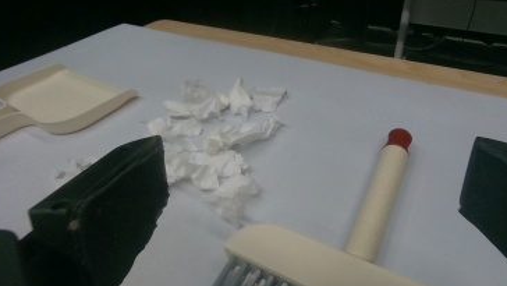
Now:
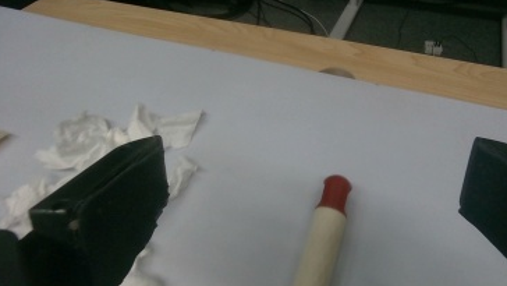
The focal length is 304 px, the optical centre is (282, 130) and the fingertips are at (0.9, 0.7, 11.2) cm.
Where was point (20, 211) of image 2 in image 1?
[156, 132]
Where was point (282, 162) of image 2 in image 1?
[351, 124]
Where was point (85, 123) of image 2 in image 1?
[197, 88]
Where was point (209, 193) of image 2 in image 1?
[293, 138]
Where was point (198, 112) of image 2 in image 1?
[283, 89]
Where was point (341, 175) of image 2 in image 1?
[404, 128]
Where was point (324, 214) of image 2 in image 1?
[391, 149]
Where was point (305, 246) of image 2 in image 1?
[375, 170]
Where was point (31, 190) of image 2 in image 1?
[163, 121]
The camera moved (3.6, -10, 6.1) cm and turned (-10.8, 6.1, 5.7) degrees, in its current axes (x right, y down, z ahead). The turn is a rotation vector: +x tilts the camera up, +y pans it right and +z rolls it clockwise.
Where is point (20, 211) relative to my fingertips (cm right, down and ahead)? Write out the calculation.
In image 1: (156, 132)
Lens distortion: small
Corrected for the turn = (156, 132) rotated by (10.8, -6.1, -5.7) degrees = (112, 88)
Parallax in y = 88 - 211 = -123 px
Pixels from centre = 88 - 130 = -42 px
Depth = (focal length * move down - pixels from centre * move ahead) / parallax = (304 * (-10) - (-42) * 6.1) / (-123) = (-3040 - (-256.2)) / (-123) = -2783.8 / (-123) = 22.6 cm
Right of the camera: about -19.7 cm
Down from the camera: about 6.1 cm
Offset = (right, down, depth) - fingertips = (-19.7, 6.1, 22.6) - (0.9, 0.7, 11.2) = (-20.6, 5.4, 11.4) cm
If I closed now, would that point be between the fingertips? no
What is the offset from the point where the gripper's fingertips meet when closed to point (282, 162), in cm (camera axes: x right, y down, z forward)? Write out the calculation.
In image 1: (351, 124)
Lens distortion: small
Corrected for the turn = (351, 124) rotated by (10.8, -6.1, -5.7) degrees = (315, 61)
Parallax in y = 61 - 162 = -101 px
Pixels from centre = 61 - 130 = -69 px
Depth = (focal length * move down - pixels from centre * move ahead) / parallax = (304 * (-10) - (-69) * 6.1) / (-101) = (-3040 - (-420.9)) / (-101) = -2619.1 / (-101) = 25.9 cm
Right of the camera = (x - centre x) * depth / focal length = (282 - 282) * 25.9 / 304 = 0.0 cm
Down from the camera = (y - centre y) * depth / focal length = (162 - 130) * 25.9 / 304 = 2.7 cm
Offset = (right, down, depth) - fingertips = (0.0, 2.7, 25.9) - (0.9, 0.7, 11.2) = (-0.9, 2.0, 14.7) cm
If I closed now, would that point be between the fingertips? no
